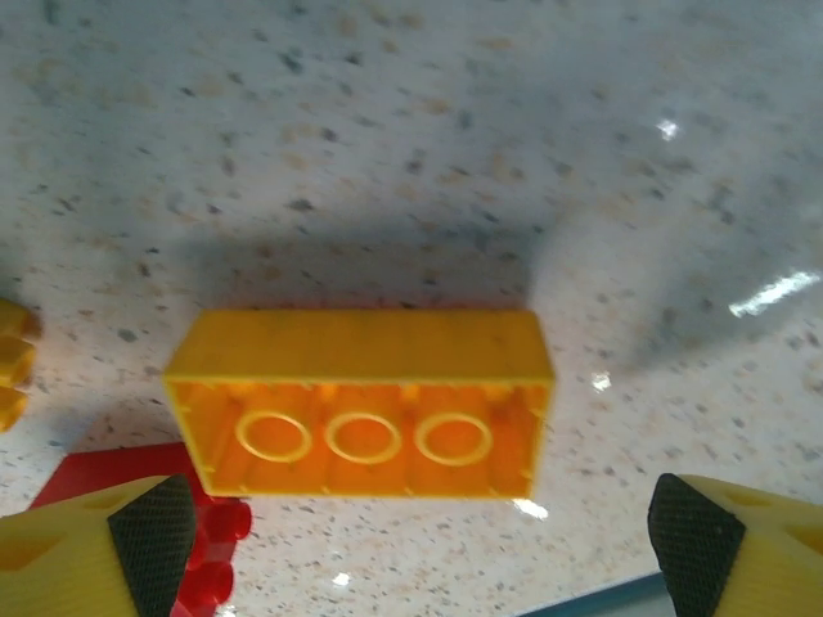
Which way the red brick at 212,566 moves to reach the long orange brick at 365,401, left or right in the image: right.
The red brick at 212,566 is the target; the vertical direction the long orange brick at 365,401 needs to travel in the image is down.
